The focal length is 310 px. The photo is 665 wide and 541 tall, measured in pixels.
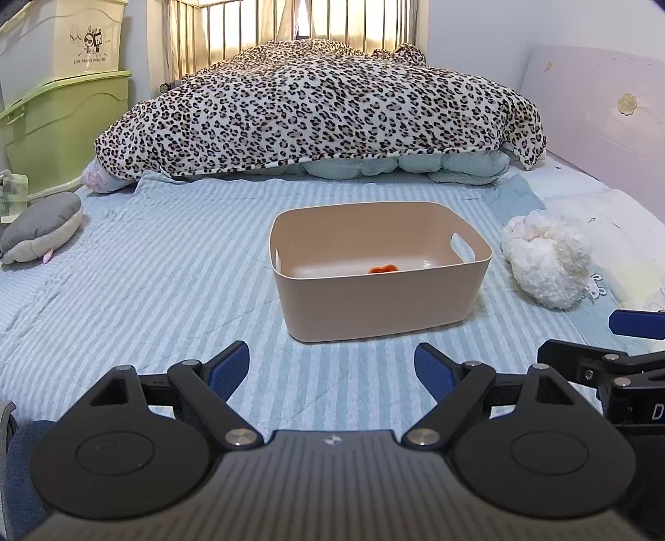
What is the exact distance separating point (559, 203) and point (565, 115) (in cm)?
61.0

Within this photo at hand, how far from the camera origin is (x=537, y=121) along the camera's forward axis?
2.465ft

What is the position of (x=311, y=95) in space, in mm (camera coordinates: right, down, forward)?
(-61, -492, 771)

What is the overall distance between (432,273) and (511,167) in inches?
32.14

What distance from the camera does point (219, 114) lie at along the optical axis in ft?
2.649

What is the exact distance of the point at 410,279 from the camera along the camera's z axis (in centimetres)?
34.3

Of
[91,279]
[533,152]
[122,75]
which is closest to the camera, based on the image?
[91,279]

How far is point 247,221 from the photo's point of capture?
67.7cm

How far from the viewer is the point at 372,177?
93.4 cm

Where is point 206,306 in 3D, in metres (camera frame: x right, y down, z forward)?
(-0.196, 0.054, 0.450)

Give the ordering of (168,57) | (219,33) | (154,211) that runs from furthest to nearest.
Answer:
(219,33)
(168,57)
(154,211)

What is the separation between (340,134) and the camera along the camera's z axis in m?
0.812

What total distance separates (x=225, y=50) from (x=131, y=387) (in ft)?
7.503

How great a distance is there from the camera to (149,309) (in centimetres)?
43.5

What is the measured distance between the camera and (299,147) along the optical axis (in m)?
0.838

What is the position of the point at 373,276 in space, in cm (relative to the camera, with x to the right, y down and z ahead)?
(4.3, 0.6, 33.0)

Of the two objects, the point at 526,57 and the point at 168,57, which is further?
the point at 168,57

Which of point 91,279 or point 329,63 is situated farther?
point 329,63

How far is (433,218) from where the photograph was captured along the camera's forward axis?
513 millimetres

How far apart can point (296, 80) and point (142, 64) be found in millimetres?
1093

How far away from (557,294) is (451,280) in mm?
242

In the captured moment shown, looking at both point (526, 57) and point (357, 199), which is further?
point (526, 57)

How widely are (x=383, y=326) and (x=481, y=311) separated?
0.177 meters
